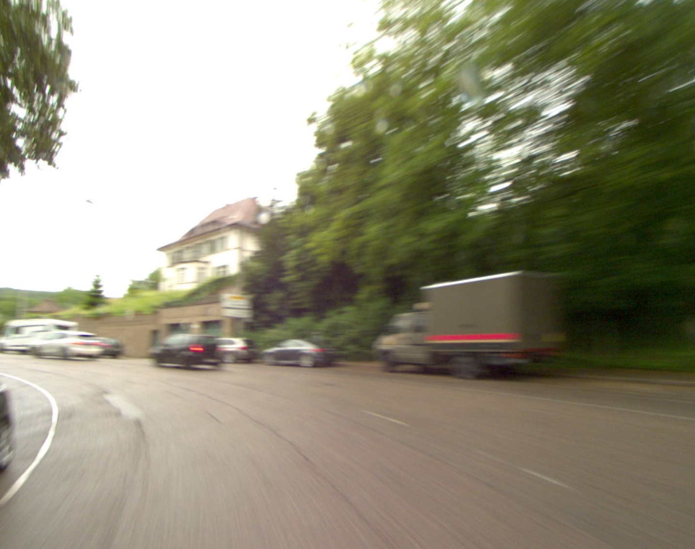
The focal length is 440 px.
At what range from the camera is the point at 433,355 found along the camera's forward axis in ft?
50.2

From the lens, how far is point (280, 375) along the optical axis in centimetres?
1653

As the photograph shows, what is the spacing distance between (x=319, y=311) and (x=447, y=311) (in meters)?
18.2

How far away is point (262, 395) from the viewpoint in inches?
430

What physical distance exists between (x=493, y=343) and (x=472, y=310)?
120cm

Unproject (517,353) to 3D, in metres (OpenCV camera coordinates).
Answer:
(4.54, 2.22, 12.70)

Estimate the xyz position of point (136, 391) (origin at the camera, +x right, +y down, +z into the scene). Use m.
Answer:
(-6.10, 3.31, 11.70)

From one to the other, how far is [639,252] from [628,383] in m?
3.91

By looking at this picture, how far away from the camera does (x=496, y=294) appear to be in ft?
43.4

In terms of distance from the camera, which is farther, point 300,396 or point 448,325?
point 448,325

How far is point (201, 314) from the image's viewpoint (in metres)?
31.1

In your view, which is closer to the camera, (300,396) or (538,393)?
(300,396)

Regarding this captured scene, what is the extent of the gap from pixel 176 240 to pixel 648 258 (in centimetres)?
4979

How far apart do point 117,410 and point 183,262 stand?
39.8 meters

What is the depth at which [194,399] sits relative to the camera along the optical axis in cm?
1033

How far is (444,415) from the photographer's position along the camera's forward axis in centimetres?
846

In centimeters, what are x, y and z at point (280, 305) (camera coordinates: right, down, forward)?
(-458, 205, 2921)

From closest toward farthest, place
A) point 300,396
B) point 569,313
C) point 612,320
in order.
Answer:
point 300,396, point 569,313, point 612,320

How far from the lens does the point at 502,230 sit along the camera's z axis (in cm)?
1972

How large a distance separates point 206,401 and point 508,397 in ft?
23.7

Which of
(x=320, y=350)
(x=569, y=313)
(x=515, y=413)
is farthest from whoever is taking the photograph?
(x=320, y=350)

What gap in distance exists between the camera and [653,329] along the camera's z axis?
14985 mm
